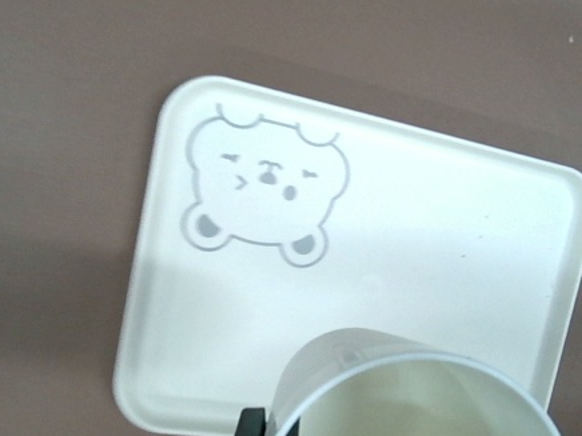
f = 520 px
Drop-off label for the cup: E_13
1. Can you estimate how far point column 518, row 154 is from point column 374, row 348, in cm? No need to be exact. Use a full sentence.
Point column 518, row 154 lies at a distance from point column 374, row 348 of about 25cm.
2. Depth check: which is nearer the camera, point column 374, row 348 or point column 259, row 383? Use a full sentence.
Comparing point column 374, row 348 with point column 259, row 383, the nearer to the camera is point column 374, row 348.
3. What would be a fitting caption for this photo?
A white cup is held over a pale tray decorated with a cartoon bear's face on a brown surface.
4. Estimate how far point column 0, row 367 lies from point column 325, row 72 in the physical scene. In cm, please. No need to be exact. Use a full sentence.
The segment joining point column 325, row 72 and point column 0, row 367 has a length of 27cm.
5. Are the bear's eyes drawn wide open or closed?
Closed or winking
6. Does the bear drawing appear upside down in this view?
Yes, its ears point toward the bottom of the photo.
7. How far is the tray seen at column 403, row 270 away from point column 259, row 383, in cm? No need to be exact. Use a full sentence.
The distance of the tray seen at column 403, row 270 from point column 259, row 383 is about 12cm.
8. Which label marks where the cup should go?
The cup should go to E_13.
